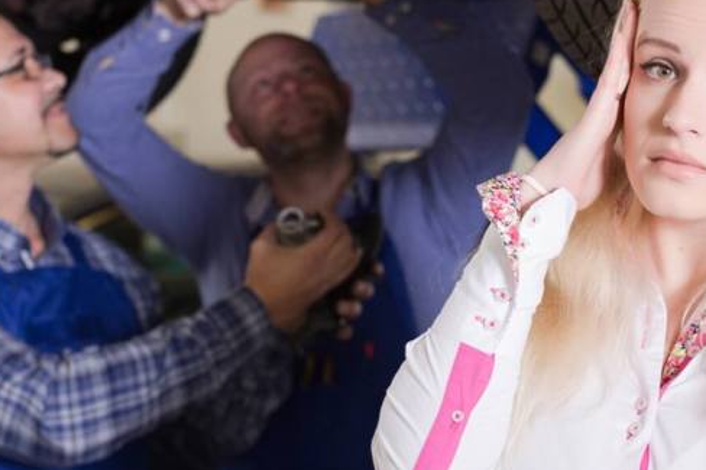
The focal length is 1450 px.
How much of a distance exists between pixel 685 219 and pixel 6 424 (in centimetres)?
104

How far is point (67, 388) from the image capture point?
193 cm

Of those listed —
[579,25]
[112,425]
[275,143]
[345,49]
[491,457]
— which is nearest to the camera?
[491,457]

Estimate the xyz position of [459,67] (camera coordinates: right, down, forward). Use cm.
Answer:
(16, -26, 222)

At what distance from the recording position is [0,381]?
6.28 ft

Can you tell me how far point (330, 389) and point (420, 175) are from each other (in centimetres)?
38

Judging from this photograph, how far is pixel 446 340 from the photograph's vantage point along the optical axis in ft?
3.99

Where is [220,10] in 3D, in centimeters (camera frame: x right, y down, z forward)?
(-19, -33, 212)

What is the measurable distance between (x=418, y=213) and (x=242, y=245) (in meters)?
0.34

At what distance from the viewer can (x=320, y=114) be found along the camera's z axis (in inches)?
97.2

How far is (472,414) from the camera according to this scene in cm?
122

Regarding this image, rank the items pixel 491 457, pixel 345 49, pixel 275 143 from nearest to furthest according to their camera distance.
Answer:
pixel 491 457 → pixel 275 143 → pixel 345 49

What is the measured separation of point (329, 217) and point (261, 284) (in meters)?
0.18

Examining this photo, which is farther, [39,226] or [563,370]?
[39,226]

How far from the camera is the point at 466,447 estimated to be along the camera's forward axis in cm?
122

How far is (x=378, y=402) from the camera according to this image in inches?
94.2

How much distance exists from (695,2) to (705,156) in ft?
0.44

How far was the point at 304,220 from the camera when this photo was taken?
2.16 metres

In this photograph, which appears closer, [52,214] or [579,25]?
[579,25]

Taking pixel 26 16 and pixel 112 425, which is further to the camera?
pixel 26 16

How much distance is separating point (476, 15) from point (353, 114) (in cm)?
94

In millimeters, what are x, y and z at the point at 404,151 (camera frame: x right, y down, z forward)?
(119, -194, 3349)

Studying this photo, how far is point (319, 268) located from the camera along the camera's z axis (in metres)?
2.13
